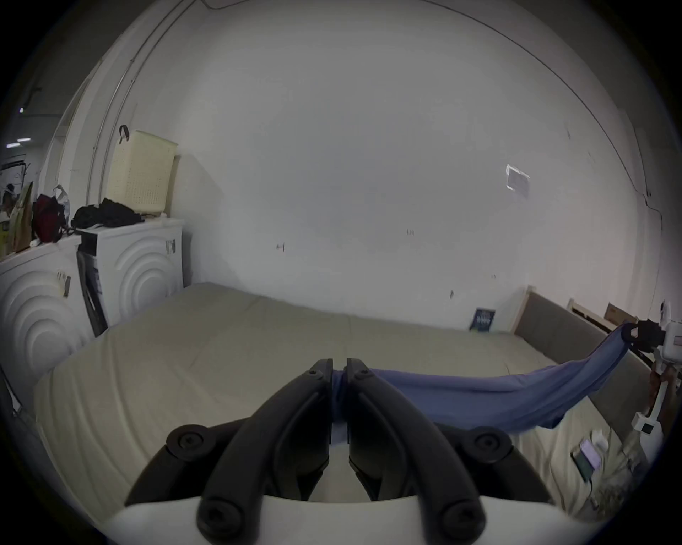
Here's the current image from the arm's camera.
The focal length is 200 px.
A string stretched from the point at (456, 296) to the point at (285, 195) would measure 111.6cm.
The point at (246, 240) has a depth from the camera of 105.2cm.
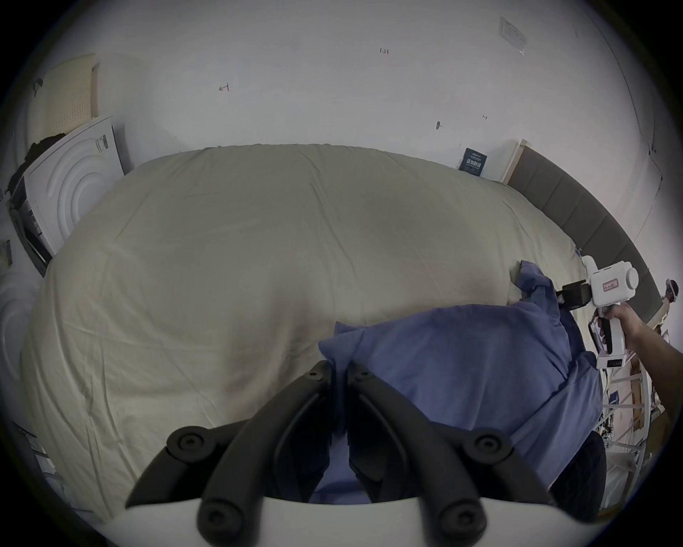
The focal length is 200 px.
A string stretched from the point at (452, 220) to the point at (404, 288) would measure 26.9cm.
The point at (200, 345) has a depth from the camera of 17.0cm.
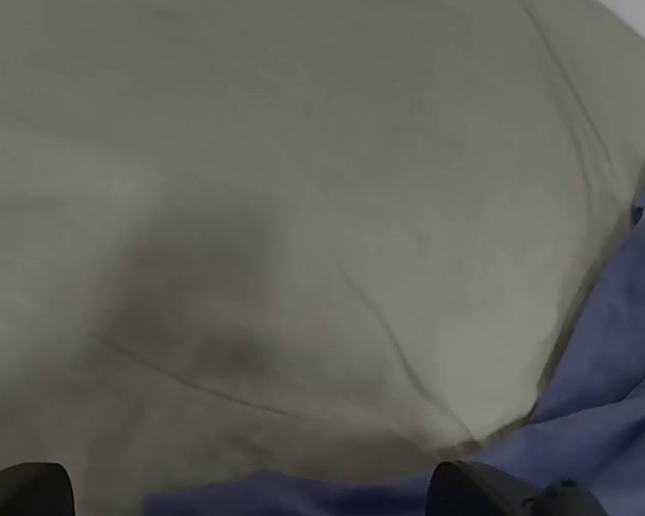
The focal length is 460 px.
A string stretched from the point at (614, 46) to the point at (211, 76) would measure 59.6cm.
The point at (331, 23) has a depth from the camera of 24.3cm.
